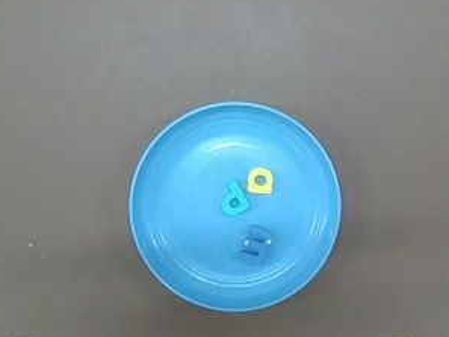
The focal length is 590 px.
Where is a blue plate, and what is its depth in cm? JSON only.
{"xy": [232, 247], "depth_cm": 56.8}
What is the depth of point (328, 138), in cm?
57.3
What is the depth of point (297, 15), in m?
0.568
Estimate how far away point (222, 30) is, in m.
0.567
